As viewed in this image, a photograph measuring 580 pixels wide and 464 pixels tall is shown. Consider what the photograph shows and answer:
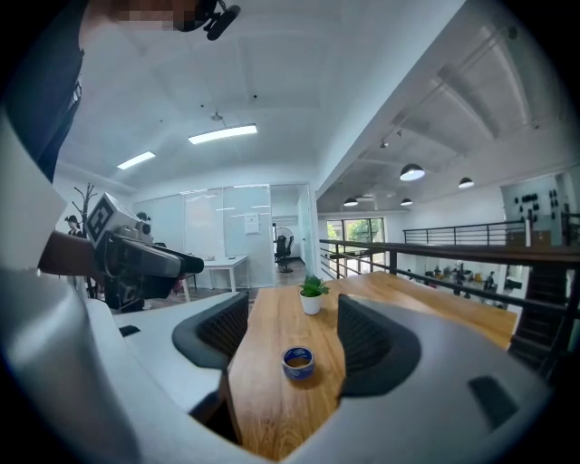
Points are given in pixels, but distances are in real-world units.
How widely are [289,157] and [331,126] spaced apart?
4.564 feet

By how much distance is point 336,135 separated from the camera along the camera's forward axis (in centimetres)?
179.6

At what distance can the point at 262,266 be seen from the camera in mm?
2981

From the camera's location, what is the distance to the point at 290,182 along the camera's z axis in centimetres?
308.9

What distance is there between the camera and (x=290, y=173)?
3103mm

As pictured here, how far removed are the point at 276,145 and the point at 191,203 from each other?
8.391 ft

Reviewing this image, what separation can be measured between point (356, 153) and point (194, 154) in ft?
12.496

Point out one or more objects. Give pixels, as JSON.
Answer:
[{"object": "tape", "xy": [296, 362]}]

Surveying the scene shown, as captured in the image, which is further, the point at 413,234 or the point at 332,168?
the point at 413,234

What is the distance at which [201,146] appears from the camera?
8.925 ft

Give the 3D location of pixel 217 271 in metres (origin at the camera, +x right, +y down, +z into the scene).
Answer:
(-1.714, 0.992, 2.893)

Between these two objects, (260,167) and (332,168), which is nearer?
(332,168)

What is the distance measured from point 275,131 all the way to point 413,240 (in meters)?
7.515

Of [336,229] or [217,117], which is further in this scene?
[336,229]

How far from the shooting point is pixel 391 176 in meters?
4.724

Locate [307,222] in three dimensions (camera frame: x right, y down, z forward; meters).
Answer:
(0.403, -0.161, 3.409)

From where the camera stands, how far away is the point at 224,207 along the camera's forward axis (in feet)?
9.748

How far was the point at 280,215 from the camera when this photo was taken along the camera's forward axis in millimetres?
4979
